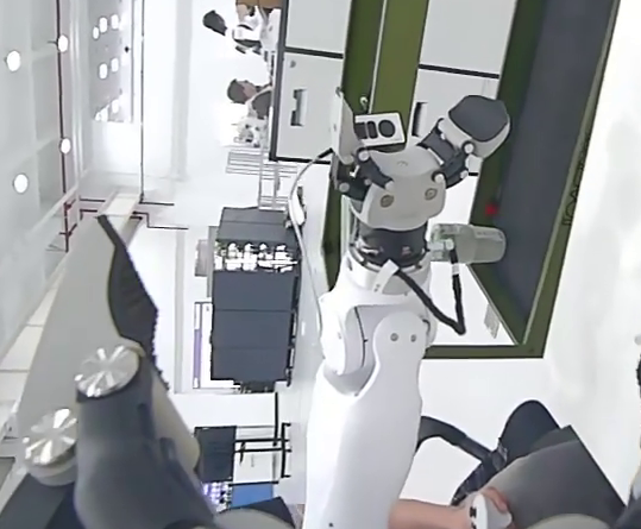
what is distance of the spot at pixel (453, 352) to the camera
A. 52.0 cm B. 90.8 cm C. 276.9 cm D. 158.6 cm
B. 90.8 cm
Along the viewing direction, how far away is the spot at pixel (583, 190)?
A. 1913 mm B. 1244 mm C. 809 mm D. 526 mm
D. 526 mm
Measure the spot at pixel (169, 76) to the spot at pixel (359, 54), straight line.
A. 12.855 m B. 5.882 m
B. 5.882 m
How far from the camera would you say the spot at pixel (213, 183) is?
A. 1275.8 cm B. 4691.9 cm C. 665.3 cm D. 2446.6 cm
C. 665.3 cm
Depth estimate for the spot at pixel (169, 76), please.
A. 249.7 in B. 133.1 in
A. 249.7 in
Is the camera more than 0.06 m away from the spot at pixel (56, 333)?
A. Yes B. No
A. Yes
